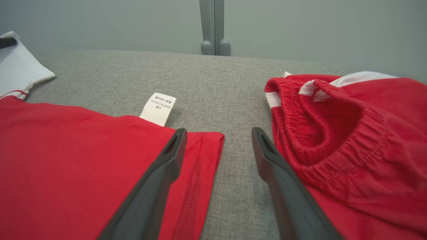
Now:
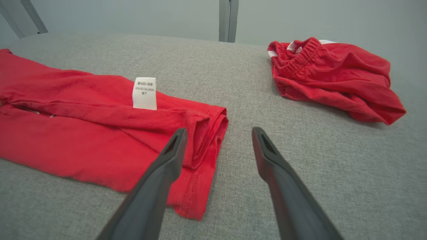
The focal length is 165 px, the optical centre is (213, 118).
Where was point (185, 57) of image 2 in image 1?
[126, 109]
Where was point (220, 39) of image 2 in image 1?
[205, 37]
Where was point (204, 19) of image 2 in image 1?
[182, 12]
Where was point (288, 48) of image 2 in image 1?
[302, 92]
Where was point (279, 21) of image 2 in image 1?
[280, 10]
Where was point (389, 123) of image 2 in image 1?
out of view
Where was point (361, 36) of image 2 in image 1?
[389, 28]
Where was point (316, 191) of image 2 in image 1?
out of view
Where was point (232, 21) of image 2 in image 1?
[218, 13]
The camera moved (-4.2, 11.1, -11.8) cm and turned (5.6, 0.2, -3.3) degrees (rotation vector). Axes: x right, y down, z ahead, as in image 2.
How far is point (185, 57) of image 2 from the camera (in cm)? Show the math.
Match in image 1: (126, 109)
Lens distortion: small
Without the rotation = (126, 109) rotated by (-5.6, -0.2, 3.3) degrees = (126, 120)
Shift in y = 120 − 57 = 63 px
Pixels from centre = 120 − 118 = 2 px
Depth = (focal length × move down − pixels from centre × move ahead) / shift = (165 × 11.1 − 2 × (-11.8)) / 63 = (1831.5 − (-23.6)) / 63 = 1855.1 / 63 = 29.4 cm
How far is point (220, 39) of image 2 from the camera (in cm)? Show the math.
Match in image 1: (205, 37)
Lens distortion: small
Without the rotation = (205, 37) rotated by (-5.6, -0.2, 3.3) degrees = (209, 56)
Shift in y = 56 − 39 = 17 px
Pixels from centre = 56 − 118 = -62 px
Depth = (focal length × move down − pixels from centre × move ahead) / shift = (165 × 11.1 − (-62) × (-11.8)) / 17 = (1831.5 − 731.6) / 17 = 1099.9 / 17 = 64.7 cm
